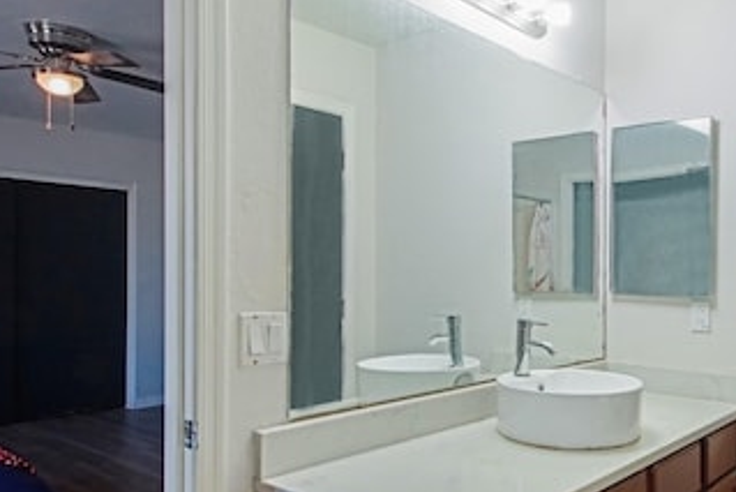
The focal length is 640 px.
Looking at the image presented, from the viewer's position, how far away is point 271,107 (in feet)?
4.90

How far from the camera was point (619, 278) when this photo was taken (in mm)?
2354

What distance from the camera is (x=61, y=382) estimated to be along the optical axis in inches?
230

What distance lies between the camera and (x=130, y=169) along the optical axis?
6133mm

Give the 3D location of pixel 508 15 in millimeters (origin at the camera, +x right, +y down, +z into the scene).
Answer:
(461, -742, 2047)

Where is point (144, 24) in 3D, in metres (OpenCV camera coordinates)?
(-0.98, -1.02, 3.33)

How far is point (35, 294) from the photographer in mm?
5753

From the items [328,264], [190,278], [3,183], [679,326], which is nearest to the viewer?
[190,278]

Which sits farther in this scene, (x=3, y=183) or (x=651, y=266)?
(x=3, y=183)

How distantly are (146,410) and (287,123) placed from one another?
16.8 feet

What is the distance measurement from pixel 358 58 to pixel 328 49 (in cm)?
10

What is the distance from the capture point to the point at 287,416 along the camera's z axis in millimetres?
1490

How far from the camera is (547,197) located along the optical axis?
230 centimetres

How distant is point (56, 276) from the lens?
19.2 feet

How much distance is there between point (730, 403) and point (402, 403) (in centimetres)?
116

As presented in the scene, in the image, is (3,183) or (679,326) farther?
(3,183)

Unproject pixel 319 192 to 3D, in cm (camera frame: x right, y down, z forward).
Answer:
(-10, -13, 162)

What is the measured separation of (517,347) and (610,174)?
2.77ft

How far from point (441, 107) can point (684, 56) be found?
3.16 ft

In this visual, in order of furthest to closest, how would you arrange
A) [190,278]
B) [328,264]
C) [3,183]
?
[3,183] → [328,264] → [190,278]

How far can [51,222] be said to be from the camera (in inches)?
230

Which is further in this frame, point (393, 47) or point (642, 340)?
point (642, 340)

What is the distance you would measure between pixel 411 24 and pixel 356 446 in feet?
3.69
